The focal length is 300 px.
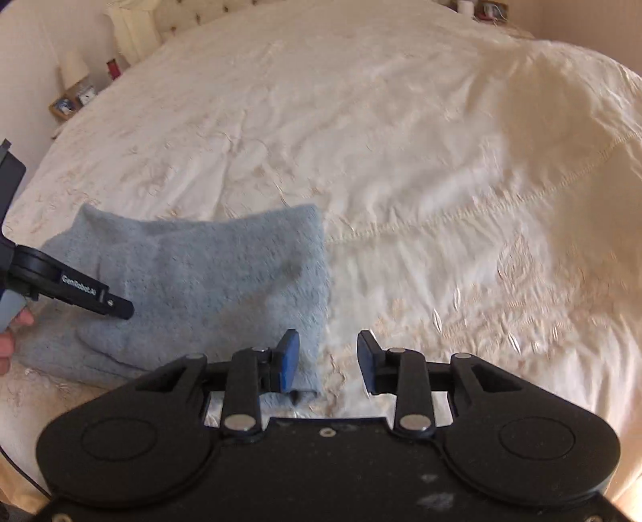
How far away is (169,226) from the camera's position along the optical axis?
1.011 feet

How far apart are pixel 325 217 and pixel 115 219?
28.2cm

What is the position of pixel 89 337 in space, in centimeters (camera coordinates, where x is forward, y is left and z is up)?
(22.5, 24.7, -7.7)

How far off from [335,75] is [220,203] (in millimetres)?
388

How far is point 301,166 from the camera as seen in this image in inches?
13.95

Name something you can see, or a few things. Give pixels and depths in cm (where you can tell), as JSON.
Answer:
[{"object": "bedside table", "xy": [56, 133]}, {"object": "bedspread", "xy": [401, 161], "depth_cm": 34.3}, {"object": "folded pants", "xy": [200, 280], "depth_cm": 25.8}]

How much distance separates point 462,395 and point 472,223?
0.800ft

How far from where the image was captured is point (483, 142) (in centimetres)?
34.8

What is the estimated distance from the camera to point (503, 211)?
27.7 cm

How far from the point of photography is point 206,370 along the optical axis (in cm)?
8.2

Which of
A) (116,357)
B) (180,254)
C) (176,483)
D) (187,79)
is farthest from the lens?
(187,79)

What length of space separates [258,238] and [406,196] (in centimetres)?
16.1

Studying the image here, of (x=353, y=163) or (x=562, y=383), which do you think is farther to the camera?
(x=353, y=163)

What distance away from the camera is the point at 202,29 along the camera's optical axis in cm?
105.9

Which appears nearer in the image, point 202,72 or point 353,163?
point 353,163

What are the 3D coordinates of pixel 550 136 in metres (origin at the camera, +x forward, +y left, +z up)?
(0.303, -0.308, 0.176)

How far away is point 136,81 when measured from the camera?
0.883 meters

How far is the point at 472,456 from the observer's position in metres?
0.043
